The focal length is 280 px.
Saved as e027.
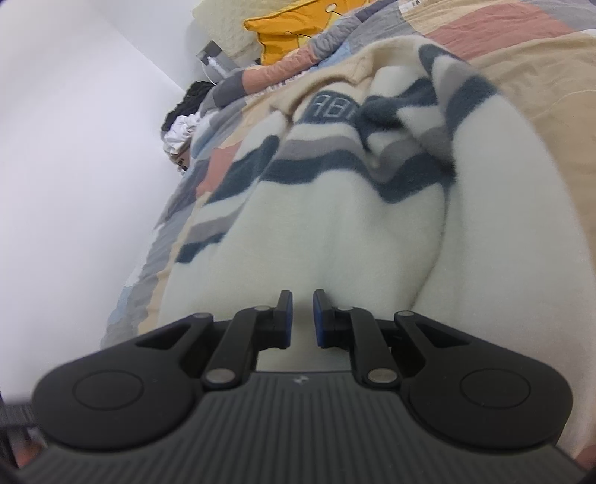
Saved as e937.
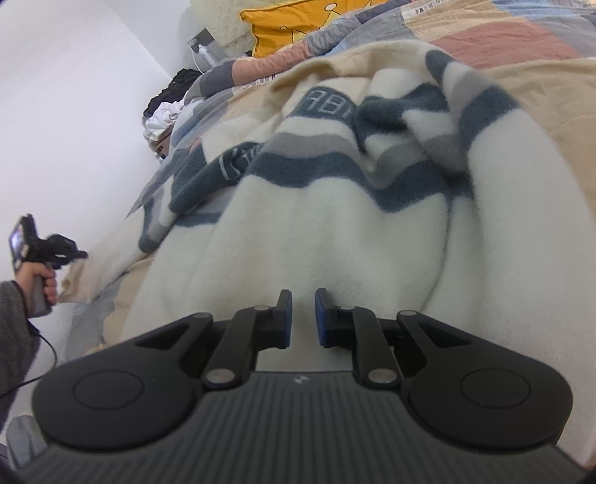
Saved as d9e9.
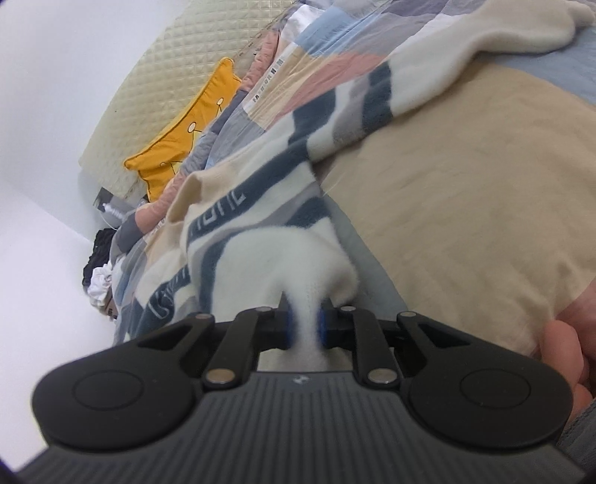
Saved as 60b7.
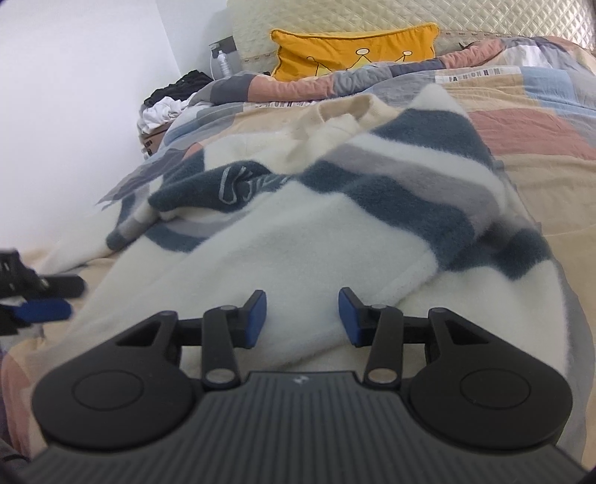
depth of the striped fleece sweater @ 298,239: 19 cm
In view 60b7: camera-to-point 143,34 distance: 107 cm
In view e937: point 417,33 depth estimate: 46 cm
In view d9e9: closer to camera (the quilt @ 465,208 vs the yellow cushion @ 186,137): The quilt
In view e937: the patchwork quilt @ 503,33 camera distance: 30 cm
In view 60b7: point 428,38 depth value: 75 cm
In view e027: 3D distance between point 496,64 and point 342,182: 27 cm
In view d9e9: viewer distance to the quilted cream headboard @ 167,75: 101 cm
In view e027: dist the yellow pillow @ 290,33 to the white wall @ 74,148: 108 cm
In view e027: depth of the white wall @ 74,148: 92 cm
